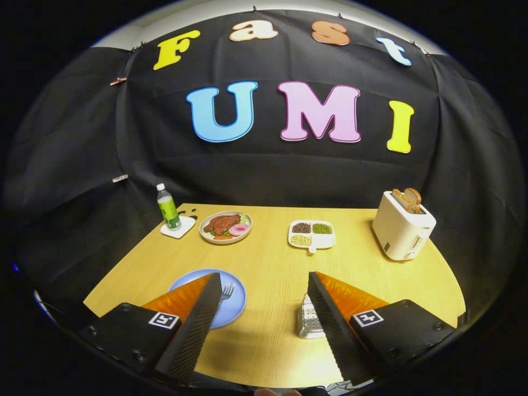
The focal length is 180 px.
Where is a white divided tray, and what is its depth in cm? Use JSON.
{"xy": [322, 240], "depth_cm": 56.3}
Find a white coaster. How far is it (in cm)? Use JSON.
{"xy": [187, 221], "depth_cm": 74.3}
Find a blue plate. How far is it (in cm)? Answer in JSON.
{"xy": [231, 307], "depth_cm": 35.2}
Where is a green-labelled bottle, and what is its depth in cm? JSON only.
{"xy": [165, 202], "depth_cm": 62.8}
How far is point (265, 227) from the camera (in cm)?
69.5
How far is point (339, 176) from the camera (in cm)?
78.4
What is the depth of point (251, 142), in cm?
75.1
